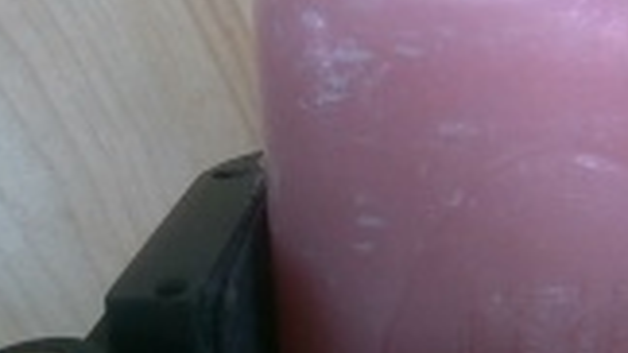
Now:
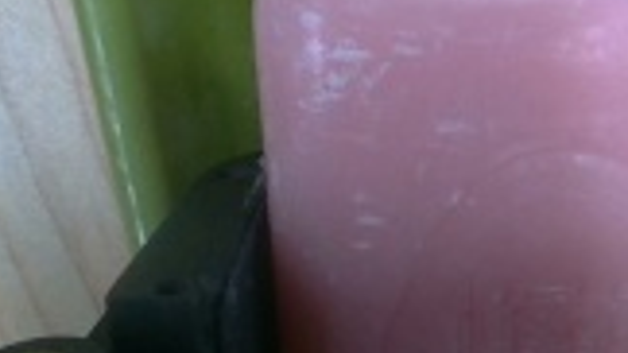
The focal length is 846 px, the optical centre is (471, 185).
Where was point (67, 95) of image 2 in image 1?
hidden
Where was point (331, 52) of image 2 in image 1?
moved
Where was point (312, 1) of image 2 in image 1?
moved
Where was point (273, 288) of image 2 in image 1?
on the gripper
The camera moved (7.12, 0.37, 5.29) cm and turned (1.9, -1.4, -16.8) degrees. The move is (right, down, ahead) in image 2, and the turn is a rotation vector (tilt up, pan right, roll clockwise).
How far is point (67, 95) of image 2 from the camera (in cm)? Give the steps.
In image 1: hidden, so can't triangulate
Depth by eye ≈ 12.5 cm
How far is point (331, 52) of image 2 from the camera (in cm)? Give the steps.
In image 1: it moved, so can't triangulate
Depth by eye ≈ 7.1 cm
